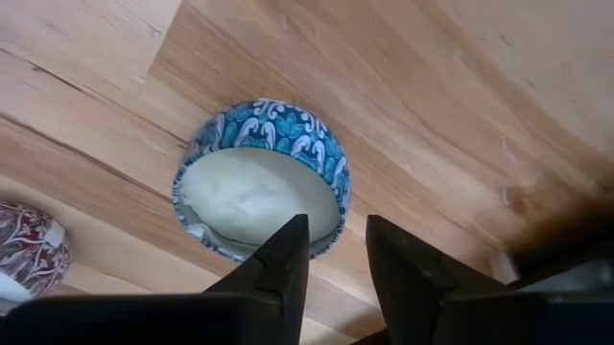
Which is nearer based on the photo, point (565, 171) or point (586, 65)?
point (586, 65)

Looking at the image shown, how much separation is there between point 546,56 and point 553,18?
1.3 cm

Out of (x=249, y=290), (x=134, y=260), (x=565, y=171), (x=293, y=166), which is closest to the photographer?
(x=249, y=290)

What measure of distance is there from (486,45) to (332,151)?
68 millimetres

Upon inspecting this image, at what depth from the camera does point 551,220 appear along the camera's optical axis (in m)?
0.16

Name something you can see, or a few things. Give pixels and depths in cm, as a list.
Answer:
- blue tealight cup [260, 181]: 11.4 cm

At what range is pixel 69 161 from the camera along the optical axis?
155 mm

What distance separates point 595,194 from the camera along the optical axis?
15.1cm

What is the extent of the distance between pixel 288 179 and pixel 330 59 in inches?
1.89

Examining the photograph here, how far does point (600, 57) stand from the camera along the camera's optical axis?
4.43 inches

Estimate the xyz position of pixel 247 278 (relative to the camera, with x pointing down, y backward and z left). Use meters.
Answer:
(0.021, -0.063, 0.013)

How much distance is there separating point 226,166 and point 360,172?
67 mm

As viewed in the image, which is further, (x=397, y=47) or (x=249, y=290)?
(x=397, y=47)

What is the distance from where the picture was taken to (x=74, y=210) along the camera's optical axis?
0.18 m

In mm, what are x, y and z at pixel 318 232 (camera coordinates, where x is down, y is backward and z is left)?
(25, -132, -2)

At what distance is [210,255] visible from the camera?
197 mm

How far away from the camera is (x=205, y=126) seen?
0.366 feet

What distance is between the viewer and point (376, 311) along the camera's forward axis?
0.746 ft
